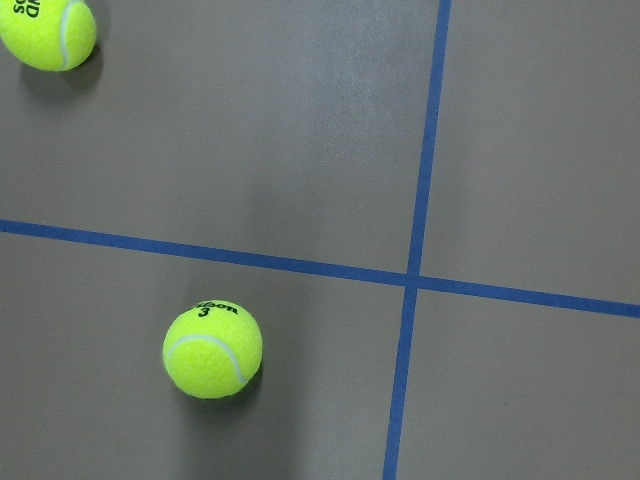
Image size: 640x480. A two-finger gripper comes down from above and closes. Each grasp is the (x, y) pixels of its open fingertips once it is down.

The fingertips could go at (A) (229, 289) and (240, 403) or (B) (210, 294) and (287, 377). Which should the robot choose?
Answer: A

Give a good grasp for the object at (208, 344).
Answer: [[189, 292], [244, 403]]

